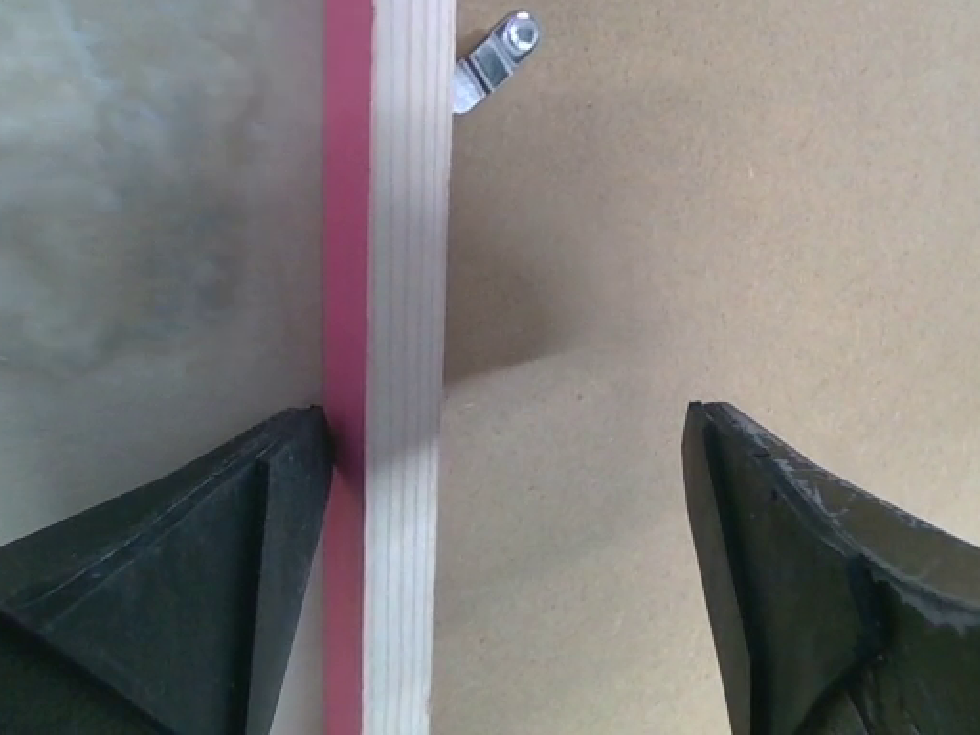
Can you tell how far the small metal clip at (485, 69) is from the camera? Answer in a sentence.
=> The z-distance from the camera to the small metal clip at (485, 69) is 0.147m.
gripper axis vs the small metal clip at (485, 69): inside 0.03m? True or false?
=> False.
